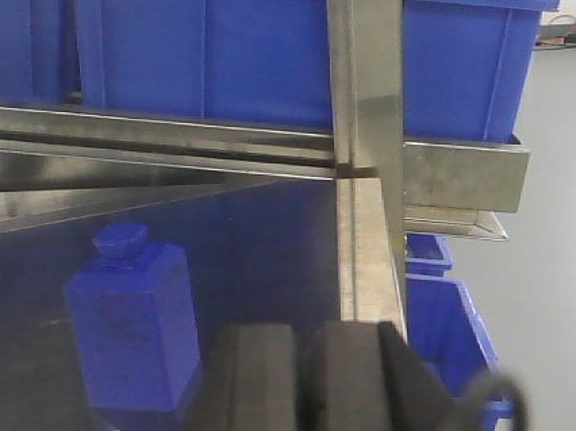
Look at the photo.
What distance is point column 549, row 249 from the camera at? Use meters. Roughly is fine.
1.95m.
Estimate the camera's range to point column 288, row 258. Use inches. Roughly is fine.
I'd estimate 19in.
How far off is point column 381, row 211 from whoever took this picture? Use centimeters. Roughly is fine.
Its depth is about 53cm.
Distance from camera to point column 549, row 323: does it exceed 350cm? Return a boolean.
false
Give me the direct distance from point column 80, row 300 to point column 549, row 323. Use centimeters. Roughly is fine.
Approximately 152cm.
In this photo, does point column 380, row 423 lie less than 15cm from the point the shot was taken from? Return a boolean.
true
